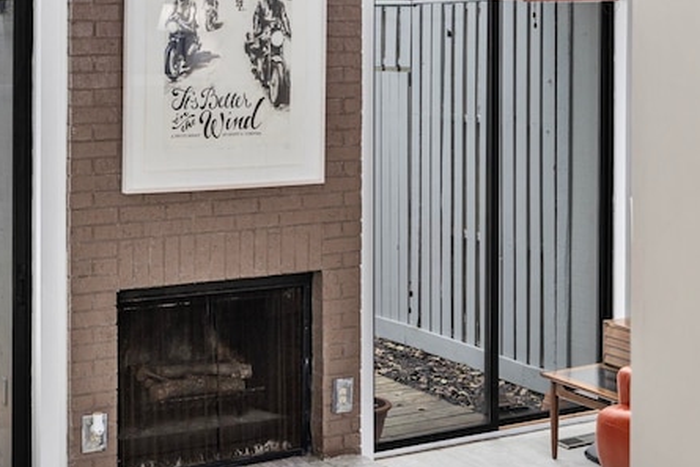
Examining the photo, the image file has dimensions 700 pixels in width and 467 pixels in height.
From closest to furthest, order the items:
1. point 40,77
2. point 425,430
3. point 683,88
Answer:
1. point 683,88
2. point 40,77
3. point 425,430

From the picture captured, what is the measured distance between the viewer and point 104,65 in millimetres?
5645

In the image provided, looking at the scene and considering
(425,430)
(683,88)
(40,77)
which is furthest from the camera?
(425,430)

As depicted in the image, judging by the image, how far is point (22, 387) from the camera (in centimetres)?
579

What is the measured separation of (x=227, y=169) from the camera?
19.3ft

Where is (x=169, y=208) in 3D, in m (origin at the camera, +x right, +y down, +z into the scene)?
(-0.74, -0.10, 5.83)

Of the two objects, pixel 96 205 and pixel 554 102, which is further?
pixel 554 102

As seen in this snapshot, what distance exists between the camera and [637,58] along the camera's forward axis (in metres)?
3.01

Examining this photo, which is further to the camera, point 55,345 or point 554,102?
point 554,102

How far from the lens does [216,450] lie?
6208mm

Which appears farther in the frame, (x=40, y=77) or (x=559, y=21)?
(x=559, y=21)

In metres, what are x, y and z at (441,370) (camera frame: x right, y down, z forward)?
(0.45, 0.67, 7.01)

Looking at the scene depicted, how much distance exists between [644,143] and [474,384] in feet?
13.9

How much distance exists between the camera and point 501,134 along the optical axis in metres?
7.09

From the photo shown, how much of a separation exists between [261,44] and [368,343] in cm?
147

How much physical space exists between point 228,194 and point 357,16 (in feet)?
3.27

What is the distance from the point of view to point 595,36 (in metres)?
7.35

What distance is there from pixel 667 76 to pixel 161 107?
10.4 feet

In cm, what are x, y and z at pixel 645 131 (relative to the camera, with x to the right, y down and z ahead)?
(62, -21, 298)

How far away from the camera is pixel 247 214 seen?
602 centimetres

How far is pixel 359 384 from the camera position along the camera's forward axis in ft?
21.1

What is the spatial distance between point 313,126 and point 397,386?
57.0 inches

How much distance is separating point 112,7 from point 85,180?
2.26 feet
